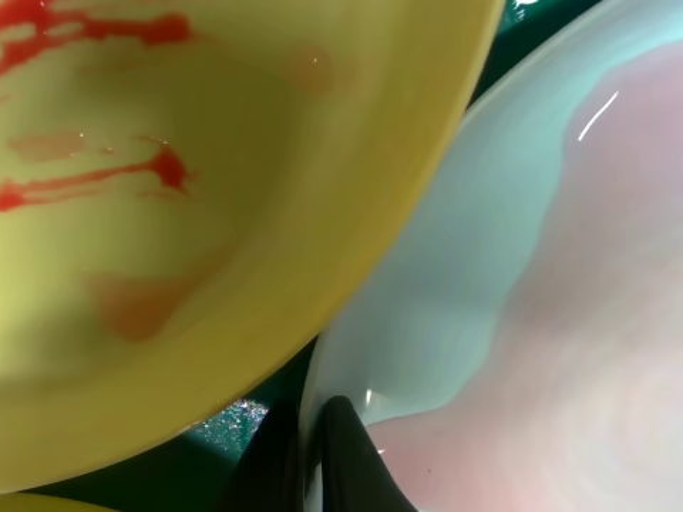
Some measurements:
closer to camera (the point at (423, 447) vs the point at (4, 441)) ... the point at (4, 441)
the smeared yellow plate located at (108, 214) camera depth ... 8 cm
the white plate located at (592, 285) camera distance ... 9 cm
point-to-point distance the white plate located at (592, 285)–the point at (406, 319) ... 4 cm
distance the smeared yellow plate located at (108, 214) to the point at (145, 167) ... 1 cm
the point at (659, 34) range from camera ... 8 cm
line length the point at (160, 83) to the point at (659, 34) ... 8 cm
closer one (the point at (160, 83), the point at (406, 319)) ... the point at (160, 83)
